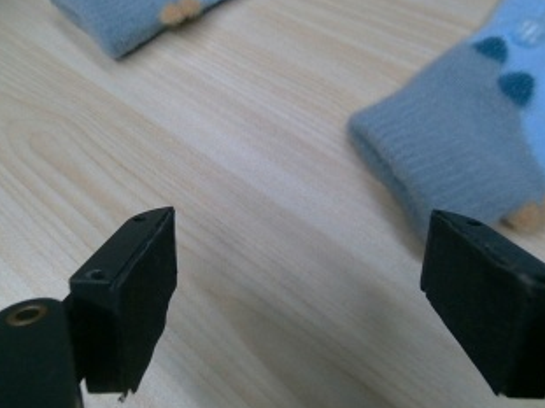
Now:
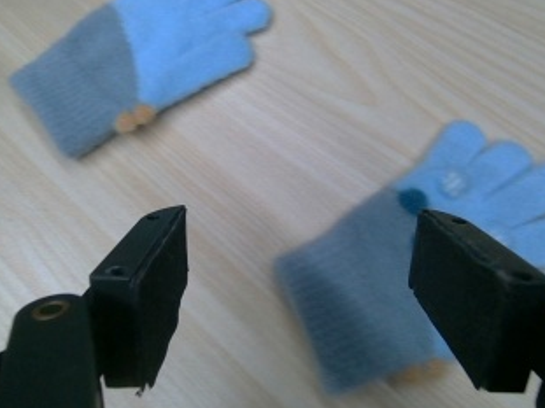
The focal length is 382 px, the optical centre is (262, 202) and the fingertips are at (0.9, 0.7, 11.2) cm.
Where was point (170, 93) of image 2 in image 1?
out of view
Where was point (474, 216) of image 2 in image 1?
out of view
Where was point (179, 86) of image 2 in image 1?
out of view
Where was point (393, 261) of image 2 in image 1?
[477, 107]
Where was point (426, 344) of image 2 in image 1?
[539, 180]
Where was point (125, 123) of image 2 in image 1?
[171, 12]
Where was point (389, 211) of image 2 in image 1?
[468, 59]
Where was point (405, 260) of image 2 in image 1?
[493, 104]
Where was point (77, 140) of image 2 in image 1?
[122, 32]
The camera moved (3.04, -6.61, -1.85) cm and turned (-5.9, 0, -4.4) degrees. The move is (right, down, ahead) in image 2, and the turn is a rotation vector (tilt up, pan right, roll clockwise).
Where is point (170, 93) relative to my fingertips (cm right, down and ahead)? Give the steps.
Same point in image 1: out of view, so can't triangulate
Depth by eye ~ 18.3 cm
Right of the camera = (x - centre x) * depth / focal length = (170 - 262) * 18.3 / 382 = -4.4 cm
Down from the camera = (y - centre y) * depth / focal length = (93 - 202) * 18.3 / 382 = -5.2 cm
Offset = (right, down, depth) - fingertips = (-4.4, -5.2, 18.3) - (0.9, 0.7, 11.2) = (-5.3, -5.9, 7.1) cm
Between the fingers? no
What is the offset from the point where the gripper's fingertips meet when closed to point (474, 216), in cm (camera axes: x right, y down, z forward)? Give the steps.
Same point in image 1: out of view, so can't triangulate
Depth by eye ~ 15.8 cm
Right of the camera = (x - centre x) * depth / focal length = (474 - 262) * 15.8 / 382 = 8.8 cm
Down from the camera = (y - centre y) * depth / focal length = (216 - 202) * 15.8 / 382 = 0.6 cm
Offset = (right, down, depth) - fingertips = (8.8, 0.6, 15.8) - (0.9, 0.7, 11.2) = (7.9, -0.1, 4.6) cm
Between the fingers? no
